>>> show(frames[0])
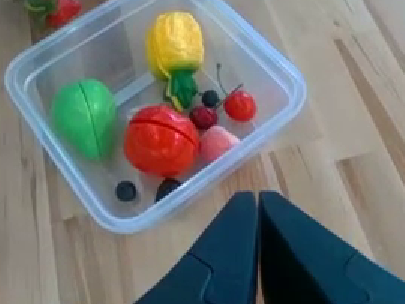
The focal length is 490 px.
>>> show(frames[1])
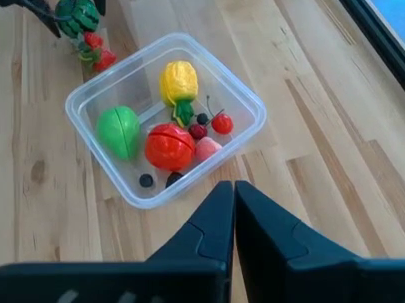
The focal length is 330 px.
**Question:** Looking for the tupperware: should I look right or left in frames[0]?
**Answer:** left

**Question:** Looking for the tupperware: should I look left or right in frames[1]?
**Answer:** left

